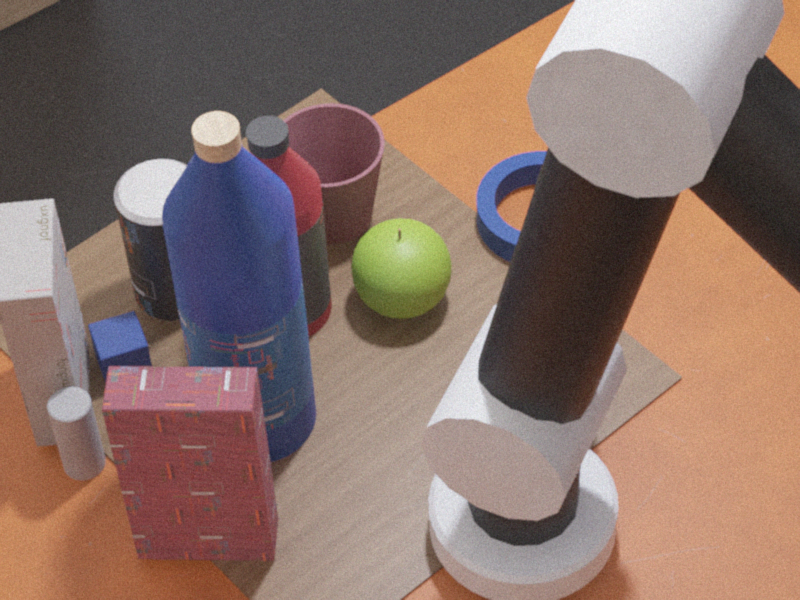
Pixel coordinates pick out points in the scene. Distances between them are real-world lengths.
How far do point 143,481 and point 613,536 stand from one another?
1.085 feet

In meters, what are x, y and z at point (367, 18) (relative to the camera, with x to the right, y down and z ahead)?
(-0.048, -0.412, 3.045)

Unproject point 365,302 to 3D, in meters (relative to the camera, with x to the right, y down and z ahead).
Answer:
(-0.026, 0.002, 1.600)

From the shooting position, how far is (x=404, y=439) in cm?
154.7

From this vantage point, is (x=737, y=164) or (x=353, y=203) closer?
(x=737, y=164)

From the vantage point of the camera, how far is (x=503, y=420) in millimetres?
1315

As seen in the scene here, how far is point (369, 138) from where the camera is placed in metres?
1.652

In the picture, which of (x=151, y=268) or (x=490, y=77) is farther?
(x=490, y=77)

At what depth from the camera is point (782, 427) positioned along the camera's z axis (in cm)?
154.5

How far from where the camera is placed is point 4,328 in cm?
144.4

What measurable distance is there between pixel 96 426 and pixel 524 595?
333 mm

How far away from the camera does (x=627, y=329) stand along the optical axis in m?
1.609

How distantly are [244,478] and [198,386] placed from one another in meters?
0.083

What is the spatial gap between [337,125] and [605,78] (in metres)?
0.643

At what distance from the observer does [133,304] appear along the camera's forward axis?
5.373 feet

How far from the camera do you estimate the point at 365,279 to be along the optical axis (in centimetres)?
157.9

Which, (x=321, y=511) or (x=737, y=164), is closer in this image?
(x=737, y=164)

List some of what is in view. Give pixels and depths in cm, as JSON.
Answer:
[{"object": "cup", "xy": [340, 158], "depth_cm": 168.5}]
